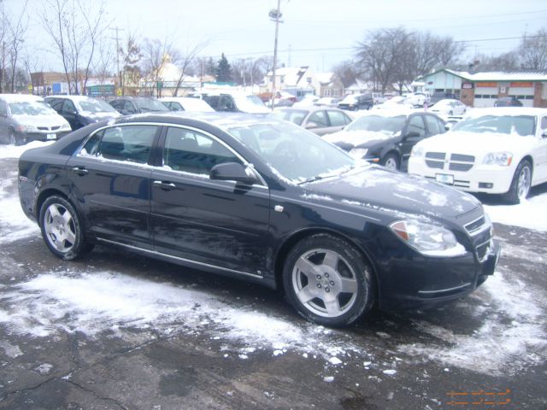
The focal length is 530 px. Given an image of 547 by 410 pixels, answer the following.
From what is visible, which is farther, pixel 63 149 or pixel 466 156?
pixel 466 156

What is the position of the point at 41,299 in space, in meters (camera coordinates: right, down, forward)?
(-1.98, 0.81, 4.52)

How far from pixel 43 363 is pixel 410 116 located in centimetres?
957

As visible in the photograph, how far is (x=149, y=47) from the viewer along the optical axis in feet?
79.9

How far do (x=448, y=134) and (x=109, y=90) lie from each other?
2085cm

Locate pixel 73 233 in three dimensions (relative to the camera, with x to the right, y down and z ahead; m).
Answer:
(-2.05, 0.29, 5.43)

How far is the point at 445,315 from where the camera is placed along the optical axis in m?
4.28

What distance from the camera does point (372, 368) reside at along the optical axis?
135 inches

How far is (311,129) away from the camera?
43.8 feet

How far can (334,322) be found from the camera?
3951 mm

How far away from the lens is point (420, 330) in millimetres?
3980

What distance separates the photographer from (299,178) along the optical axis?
4328 millimetres

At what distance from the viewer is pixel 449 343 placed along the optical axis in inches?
149

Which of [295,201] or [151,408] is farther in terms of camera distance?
[295,201]

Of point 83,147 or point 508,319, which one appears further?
point 83,147

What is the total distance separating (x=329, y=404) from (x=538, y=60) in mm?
79066

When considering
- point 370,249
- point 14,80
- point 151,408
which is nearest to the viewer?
point 151,408

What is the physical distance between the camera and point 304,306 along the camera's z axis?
4.07 m

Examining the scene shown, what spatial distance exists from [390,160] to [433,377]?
769 centimetres

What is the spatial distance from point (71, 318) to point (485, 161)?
663cm

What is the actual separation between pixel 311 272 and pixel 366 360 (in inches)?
31.2

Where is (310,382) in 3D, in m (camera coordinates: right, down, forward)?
(0.23, 1.09, 3.25)

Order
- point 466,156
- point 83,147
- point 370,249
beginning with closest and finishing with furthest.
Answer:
point 370,249, point 83,147, point 466,156
